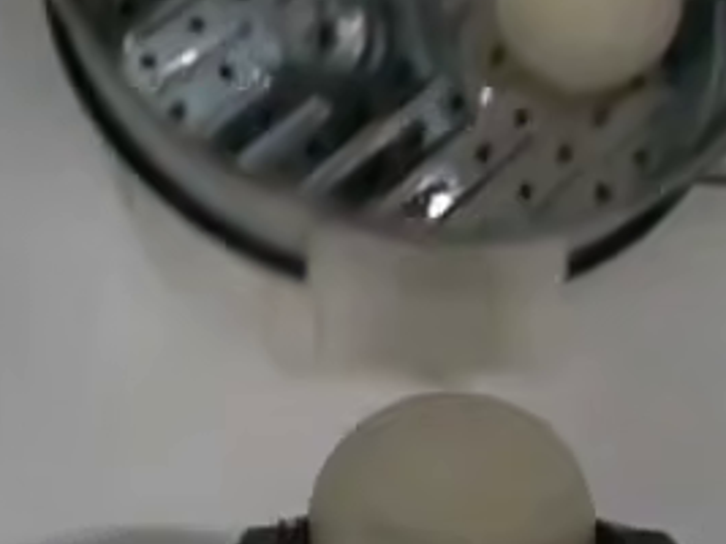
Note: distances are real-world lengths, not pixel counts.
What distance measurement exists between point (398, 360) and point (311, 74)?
0.177 metres

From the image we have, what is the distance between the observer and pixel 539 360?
1.609 feet

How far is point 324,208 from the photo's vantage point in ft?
0.883

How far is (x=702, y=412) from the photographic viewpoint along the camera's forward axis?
19.35 inches

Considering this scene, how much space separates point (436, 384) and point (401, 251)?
0.700 ft

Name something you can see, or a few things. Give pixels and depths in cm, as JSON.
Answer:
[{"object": "steamer", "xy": [210, 74], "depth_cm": 35.8}, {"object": "held baozi", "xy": [450, 501], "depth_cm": 20.7}]

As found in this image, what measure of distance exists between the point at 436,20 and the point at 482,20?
0.020 m

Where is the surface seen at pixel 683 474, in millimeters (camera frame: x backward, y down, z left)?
(-478, 112, -178)

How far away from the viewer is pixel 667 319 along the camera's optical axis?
1.667ft

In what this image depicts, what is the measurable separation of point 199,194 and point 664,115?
7.83 inches

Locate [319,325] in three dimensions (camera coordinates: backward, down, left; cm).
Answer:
(-48.0, 2.9, 2.3)

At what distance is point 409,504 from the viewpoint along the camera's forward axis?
0.690 ft

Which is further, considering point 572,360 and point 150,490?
point 572,360

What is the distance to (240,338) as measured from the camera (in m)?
0.474

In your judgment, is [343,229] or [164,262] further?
[164,262]

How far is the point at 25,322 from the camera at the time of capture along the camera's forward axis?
1.521 ft

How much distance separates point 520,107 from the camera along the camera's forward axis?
0.371 metres

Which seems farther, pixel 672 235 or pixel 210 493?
pixel 672 235
